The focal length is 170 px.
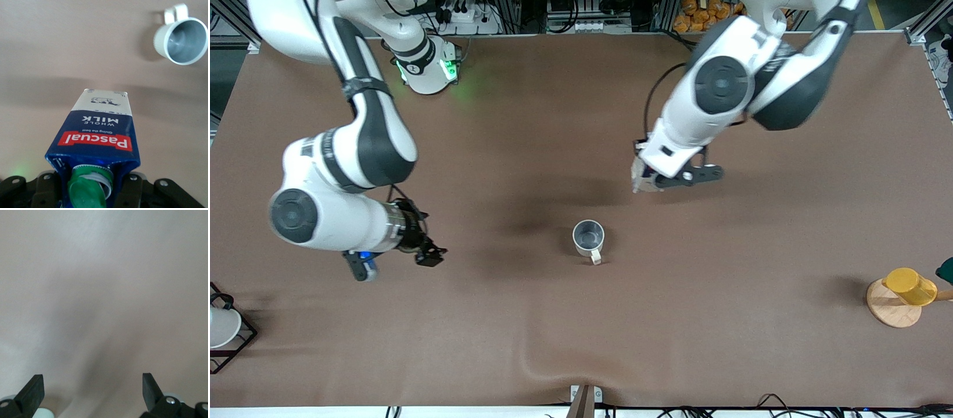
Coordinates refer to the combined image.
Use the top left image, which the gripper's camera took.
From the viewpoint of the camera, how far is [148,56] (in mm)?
416

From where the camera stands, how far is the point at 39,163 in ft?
1.834

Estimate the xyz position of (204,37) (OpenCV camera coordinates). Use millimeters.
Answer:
(197, -129, 324)

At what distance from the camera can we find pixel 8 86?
460 mm

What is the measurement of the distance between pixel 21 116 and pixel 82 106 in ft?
1.240

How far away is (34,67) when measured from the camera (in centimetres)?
43.7

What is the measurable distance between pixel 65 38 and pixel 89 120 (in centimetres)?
31.5

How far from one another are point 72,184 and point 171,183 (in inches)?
2.55

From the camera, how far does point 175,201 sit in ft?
0.296

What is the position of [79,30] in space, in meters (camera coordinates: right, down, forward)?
(-0.057, -0.173, 0.400)

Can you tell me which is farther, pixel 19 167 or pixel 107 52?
pixel 19 167

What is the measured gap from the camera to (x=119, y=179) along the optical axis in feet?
0.382

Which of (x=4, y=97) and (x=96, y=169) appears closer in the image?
(x=96, y=169)

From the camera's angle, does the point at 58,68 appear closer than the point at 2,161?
Yes

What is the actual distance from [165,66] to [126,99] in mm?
264

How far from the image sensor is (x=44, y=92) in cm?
46.3

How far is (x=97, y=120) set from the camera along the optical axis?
15.8cm
